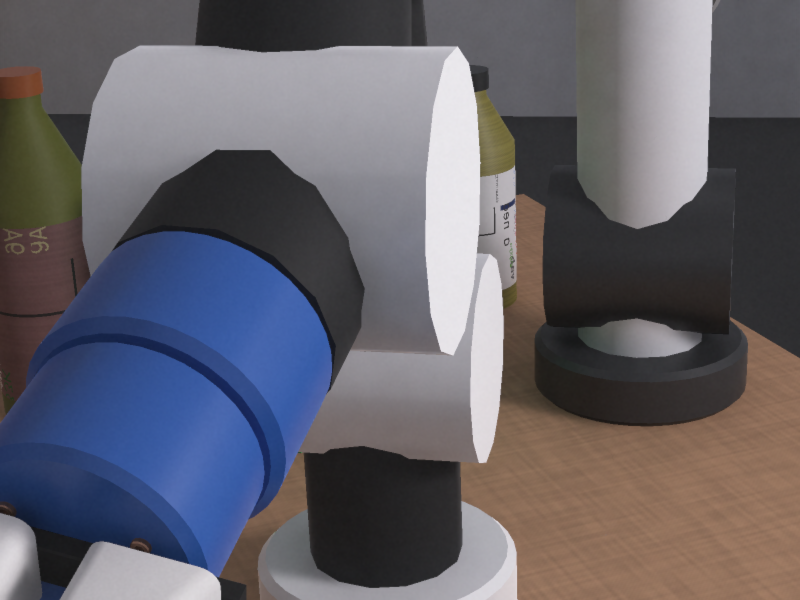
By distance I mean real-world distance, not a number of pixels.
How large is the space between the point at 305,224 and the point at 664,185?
19.92 inches

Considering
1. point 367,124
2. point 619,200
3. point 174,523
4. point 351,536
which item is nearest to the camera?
point 174,523

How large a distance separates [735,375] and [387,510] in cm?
33.1

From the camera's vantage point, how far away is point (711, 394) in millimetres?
920

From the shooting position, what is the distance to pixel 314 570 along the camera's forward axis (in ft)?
2.338

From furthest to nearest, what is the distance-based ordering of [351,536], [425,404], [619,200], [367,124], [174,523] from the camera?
[619,200] > [351,536] > [425,404] > [367,124] > [174,523]

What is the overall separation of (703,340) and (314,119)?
56.8 cm

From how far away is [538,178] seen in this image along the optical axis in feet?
12.526

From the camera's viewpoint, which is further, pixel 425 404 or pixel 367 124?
pixel 425 404

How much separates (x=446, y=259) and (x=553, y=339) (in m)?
0.516

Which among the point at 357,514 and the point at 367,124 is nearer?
the point at 367,124

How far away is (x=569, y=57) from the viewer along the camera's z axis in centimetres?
433.3

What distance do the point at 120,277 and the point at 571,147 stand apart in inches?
147.61

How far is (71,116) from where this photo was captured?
15.230ft

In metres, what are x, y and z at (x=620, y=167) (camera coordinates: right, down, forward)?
(0.129, -0.077, 0.887)

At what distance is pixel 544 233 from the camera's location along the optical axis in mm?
910

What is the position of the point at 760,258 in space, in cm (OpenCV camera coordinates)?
(75.7, -8.7, 319.9)

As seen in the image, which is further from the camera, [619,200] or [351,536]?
[619,200]

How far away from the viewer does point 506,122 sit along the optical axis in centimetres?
435.9

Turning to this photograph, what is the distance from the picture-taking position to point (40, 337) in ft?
3.070

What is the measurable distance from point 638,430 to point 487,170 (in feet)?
0.799

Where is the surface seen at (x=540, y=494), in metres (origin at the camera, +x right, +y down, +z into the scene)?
(0.078, 0.108, 0.846)

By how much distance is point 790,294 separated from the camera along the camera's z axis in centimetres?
299.6
